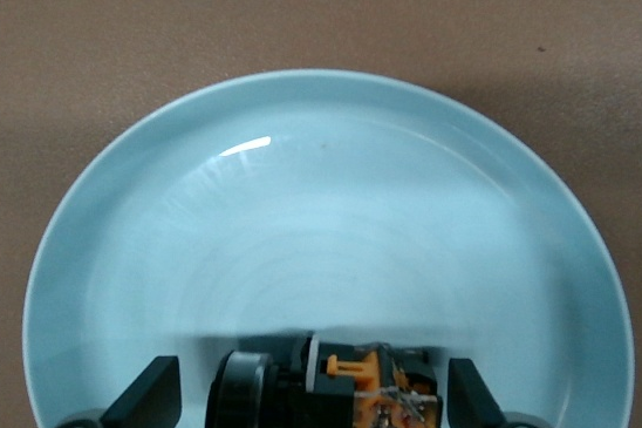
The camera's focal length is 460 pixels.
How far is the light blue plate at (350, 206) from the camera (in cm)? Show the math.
Actual size ≈ 17.4 cm
Opposite edges: (30, 281), (617, 275)
Size in pixels = √((617 − 30)² + (281 − 275)²) = 587 px
Distance = focal length × actual size / size in pixels = 460 × 17.4 / 587 = 13.6 cm
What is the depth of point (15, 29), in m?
0.146
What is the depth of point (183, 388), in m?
0.160
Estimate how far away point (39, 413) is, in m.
0.146
